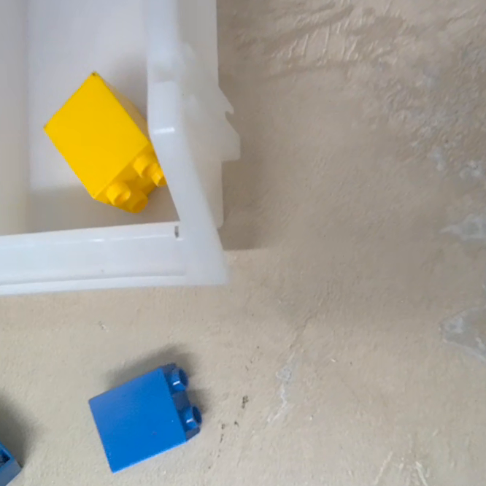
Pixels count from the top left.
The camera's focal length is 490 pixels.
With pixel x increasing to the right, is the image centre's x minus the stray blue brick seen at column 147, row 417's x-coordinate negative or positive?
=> positive
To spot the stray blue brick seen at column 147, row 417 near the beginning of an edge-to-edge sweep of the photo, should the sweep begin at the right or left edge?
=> left
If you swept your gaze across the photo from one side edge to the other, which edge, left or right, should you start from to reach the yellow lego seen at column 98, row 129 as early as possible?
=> left
